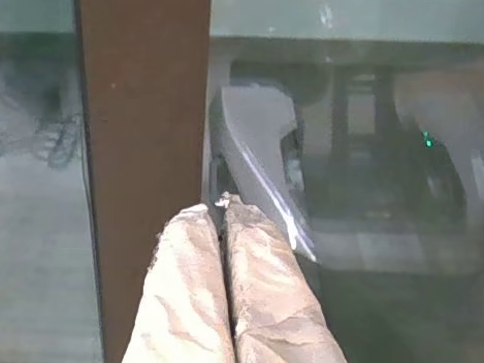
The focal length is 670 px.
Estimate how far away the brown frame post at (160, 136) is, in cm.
46.2
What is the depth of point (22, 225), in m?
0.60
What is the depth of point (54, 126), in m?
0.52
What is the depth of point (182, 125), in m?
0.46
